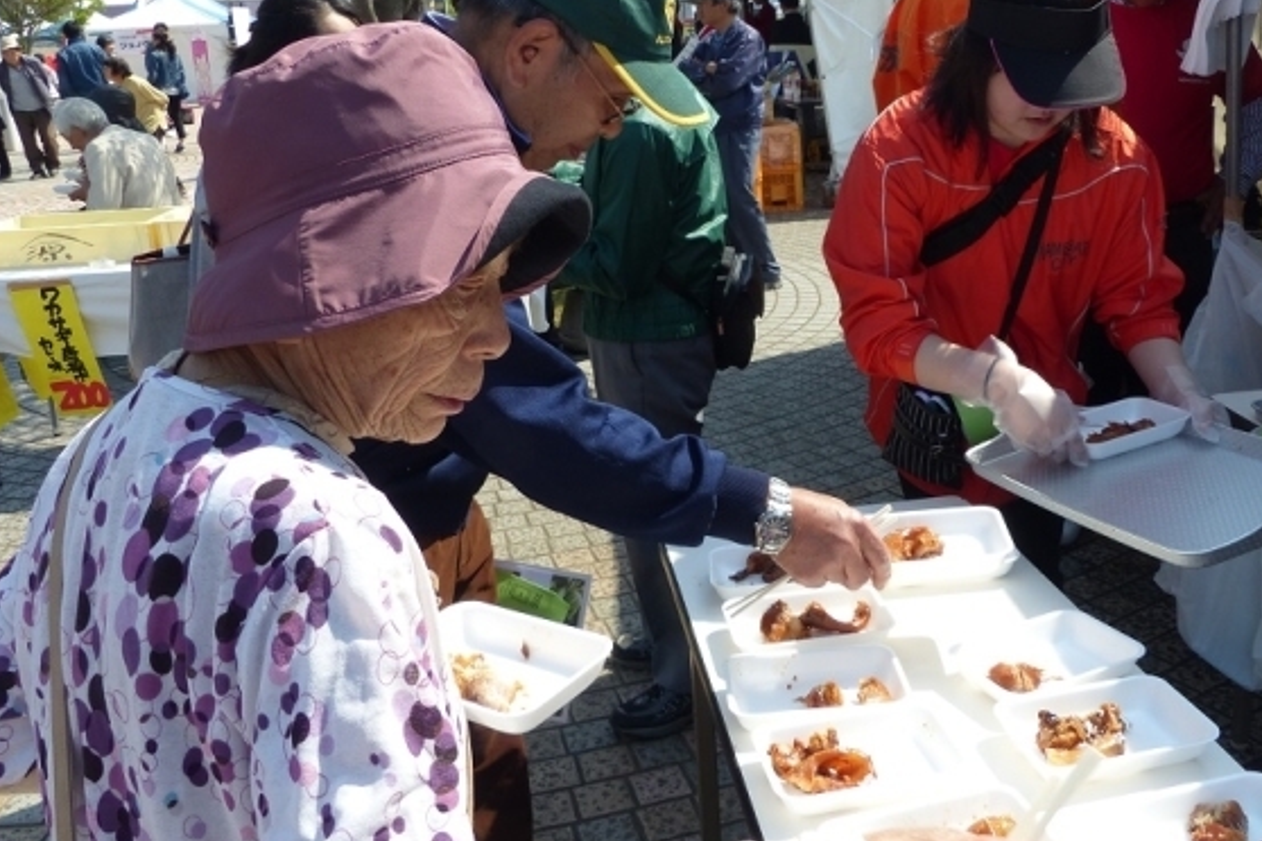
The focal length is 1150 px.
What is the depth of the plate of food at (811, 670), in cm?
189.6
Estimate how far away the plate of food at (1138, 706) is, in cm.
172.2
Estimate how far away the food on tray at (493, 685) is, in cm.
187.1
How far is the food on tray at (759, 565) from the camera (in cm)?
217.8
